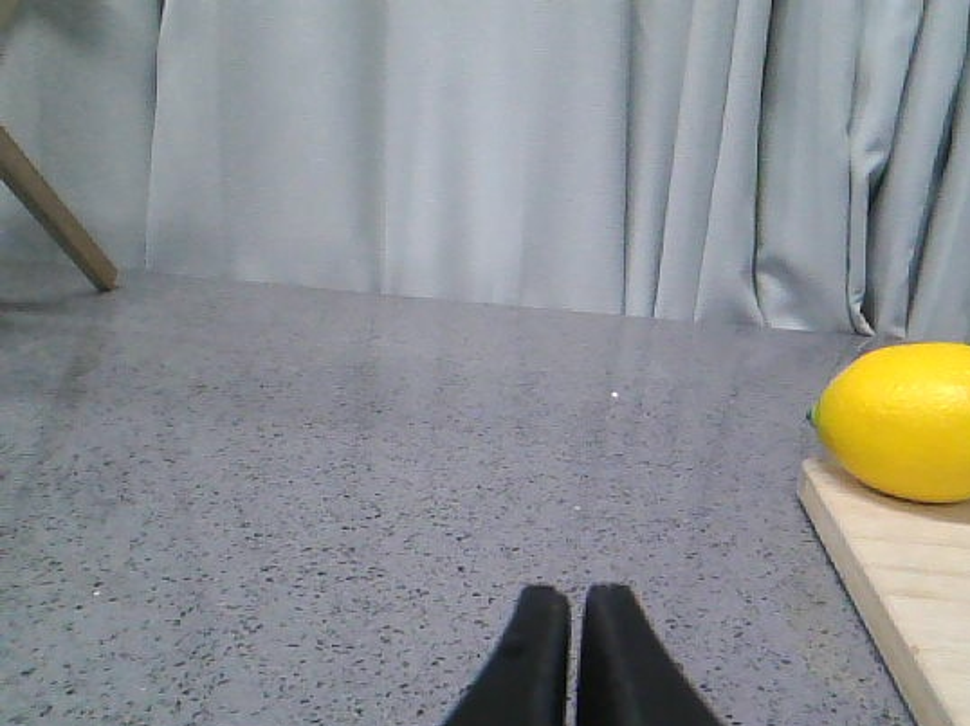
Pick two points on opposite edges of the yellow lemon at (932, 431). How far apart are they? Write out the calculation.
Physical span ≈ 6.5 cm
Endpoints: (932, 343), (932, 503)
Span in pixels = 503 - 343 = 160 px
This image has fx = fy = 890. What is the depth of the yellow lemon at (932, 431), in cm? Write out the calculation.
Distance from the camera = focal length × physical span / span in pixels = 890 × 6.5 / 160 = 36.2 cm
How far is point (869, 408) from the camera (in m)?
0.35
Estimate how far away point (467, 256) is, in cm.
70.7
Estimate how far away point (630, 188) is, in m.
0.69
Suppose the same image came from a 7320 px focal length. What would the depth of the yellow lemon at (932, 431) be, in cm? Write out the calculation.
Distance from the camera = focal length × physical span / span in pixels = 7320 × 6.5 / 160 = 297.4 cm
